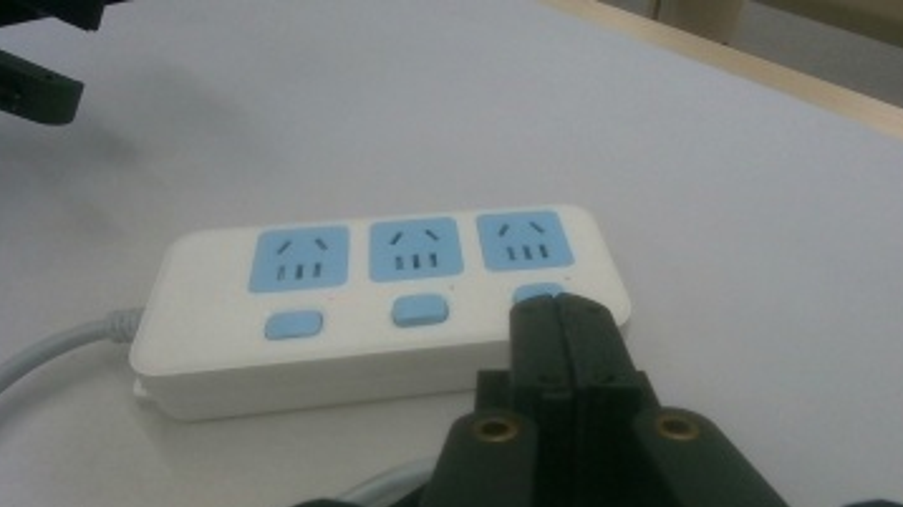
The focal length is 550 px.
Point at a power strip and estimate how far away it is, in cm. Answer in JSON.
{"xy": [303, 316], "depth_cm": 18.2}
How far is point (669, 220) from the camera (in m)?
0.27
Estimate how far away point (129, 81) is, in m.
0.34
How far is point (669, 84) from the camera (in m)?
0.37
